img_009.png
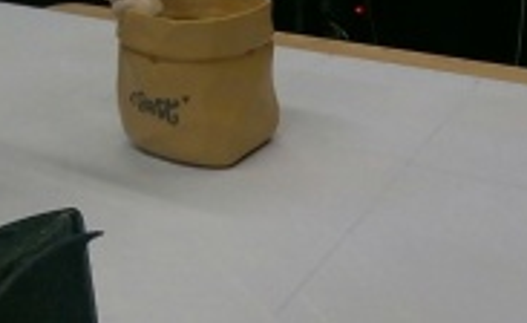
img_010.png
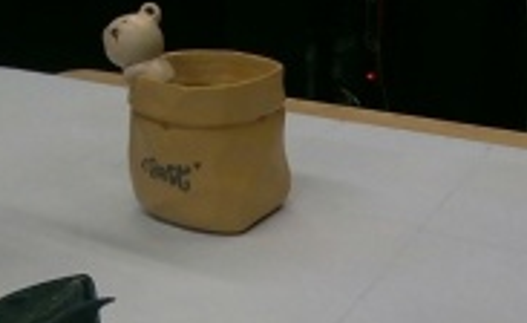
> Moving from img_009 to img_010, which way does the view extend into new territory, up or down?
Up.
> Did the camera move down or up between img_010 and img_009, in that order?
Down.
